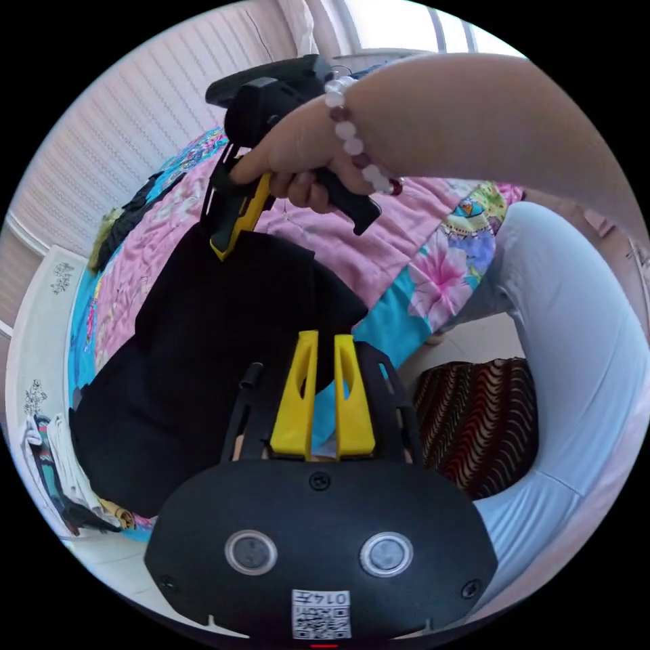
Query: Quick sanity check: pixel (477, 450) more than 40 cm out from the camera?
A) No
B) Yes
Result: A
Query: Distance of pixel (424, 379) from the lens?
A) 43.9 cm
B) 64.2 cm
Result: B
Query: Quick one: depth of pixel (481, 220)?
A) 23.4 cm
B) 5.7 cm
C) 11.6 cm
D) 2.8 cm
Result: A
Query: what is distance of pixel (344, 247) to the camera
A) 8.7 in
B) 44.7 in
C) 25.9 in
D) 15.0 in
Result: A
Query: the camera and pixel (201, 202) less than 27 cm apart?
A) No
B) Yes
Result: A
